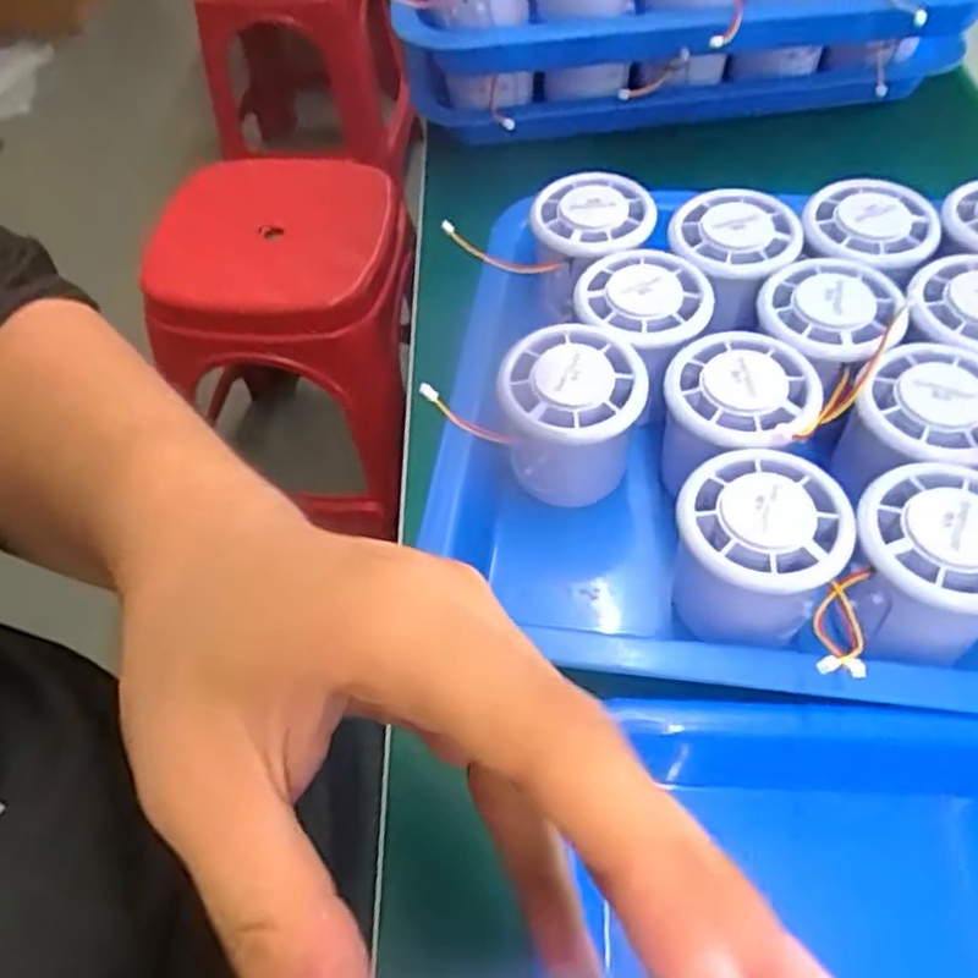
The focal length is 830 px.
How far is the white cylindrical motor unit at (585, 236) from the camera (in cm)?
39.2
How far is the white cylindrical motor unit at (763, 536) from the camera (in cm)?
29.2
